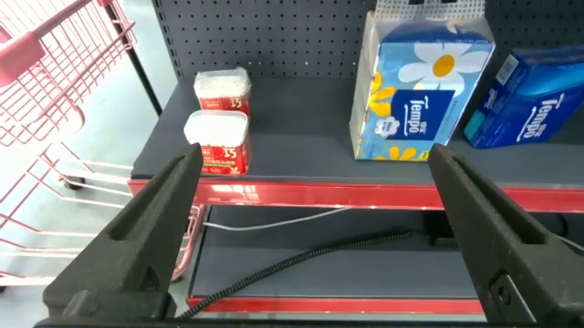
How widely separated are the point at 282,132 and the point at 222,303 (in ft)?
1.604

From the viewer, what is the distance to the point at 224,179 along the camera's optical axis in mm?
484

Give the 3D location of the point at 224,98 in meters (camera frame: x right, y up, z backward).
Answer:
(-0.116, 0.115, -0.527)

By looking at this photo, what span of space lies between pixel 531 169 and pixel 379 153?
0.260 meters

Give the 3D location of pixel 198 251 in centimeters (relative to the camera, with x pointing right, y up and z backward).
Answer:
(-26.6, -25.0, -86.2)

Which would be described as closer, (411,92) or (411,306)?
(411,92)

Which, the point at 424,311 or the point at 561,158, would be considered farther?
the point at 424,311

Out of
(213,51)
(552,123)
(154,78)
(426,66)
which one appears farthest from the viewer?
(154,78)

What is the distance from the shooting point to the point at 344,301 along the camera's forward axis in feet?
2.492

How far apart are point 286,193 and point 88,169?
1.009 metres

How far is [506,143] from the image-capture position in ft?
1.757

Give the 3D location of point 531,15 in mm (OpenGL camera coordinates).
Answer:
(457, 286, -576)

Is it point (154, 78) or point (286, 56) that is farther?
point (154, 78)

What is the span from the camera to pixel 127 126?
1.343 meters

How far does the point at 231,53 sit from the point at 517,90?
530 mm

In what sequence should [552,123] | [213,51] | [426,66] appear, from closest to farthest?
[426,66], [552,123], [213,51]

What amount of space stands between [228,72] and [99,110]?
117.0cm

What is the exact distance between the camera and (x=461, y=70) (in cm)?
38.2

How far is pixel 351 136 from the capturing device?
0.543 m

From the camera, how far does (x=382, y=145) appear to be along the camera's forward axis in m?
0.478

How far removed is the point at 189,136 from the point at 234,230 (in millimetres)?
518

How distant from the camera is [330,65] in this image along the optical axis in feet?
2.215

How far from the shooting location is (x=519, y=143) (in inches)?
21.39
